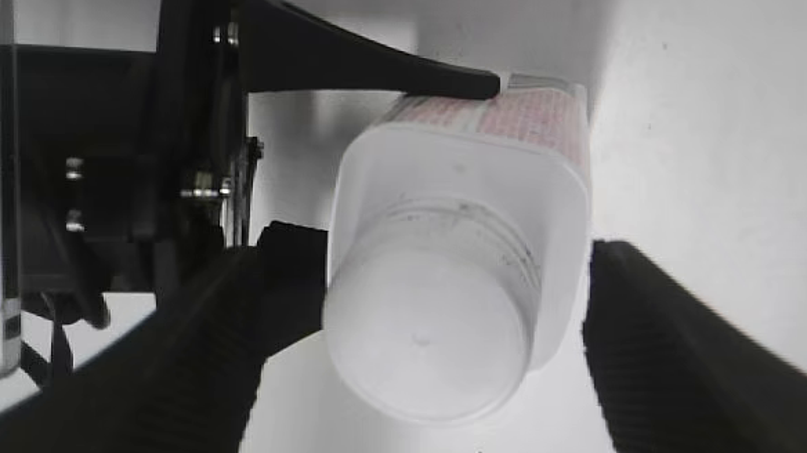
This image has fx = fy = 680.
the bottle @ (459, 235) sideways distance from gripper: 0.6 cm to the right
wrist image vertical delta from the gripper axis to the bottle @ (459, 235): 1.0 cm up
